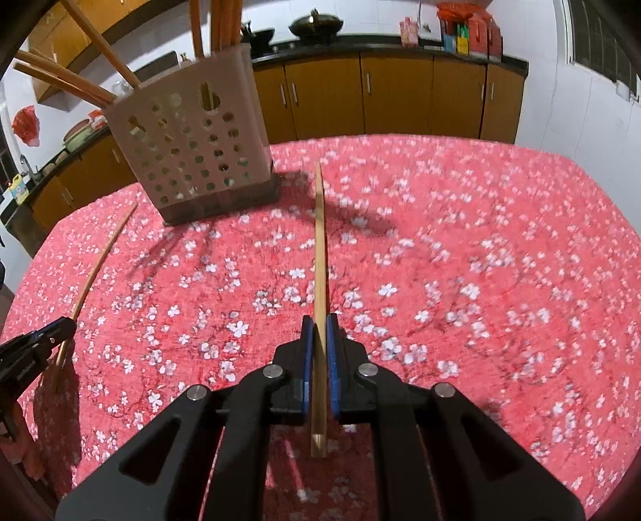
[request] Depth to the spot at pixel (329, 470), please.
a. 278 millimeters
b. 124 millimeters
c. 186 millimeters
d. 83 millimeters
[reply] d
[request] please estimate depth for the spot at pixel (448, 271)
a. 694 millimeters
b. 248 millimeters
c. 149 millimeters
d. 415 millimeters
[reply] c
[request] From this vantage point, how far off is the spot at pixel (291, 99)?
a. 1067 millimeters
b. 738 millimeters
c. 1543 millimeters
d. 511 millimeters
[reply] a
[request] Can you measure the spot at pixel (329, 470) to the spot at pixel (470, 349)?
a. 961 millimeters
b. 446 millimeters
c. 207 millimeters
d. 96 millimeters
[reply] d
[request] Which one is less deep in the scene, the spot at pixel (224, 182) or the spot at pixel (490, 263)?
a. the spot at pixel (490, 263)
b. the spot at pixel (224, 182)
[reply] a
